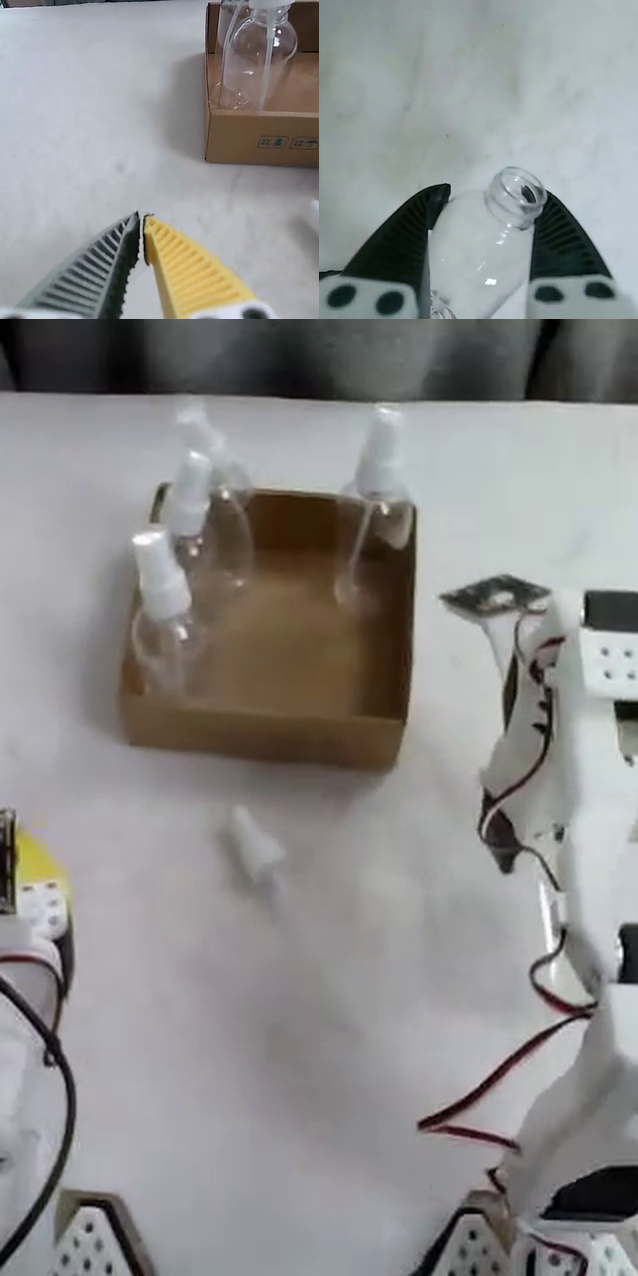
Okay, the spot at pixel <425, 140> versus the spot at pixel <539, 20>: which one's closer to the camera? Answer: spot at pixel <539, 20>
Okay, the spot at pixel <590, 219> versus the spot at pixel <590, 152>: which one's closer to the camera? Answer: spot at pixel <590, 152>
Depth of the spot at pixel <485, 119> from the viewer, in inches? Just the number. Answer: 6.2
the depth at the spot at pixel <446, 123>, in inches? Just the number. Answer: 6.5
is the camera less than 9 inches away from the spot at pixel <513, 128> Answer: yes
